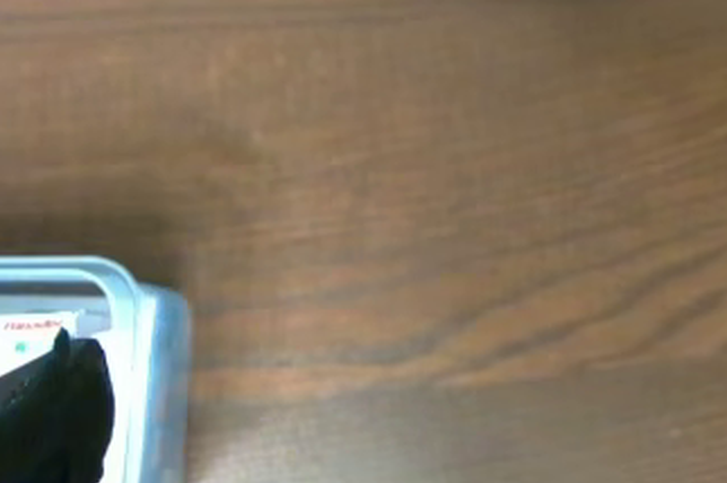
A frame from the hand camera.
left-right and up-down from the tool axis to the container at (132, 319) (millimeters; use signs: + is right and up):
[-146, -131]
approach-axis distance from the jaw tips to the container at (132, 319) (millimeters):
179
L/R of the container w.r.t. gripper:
left
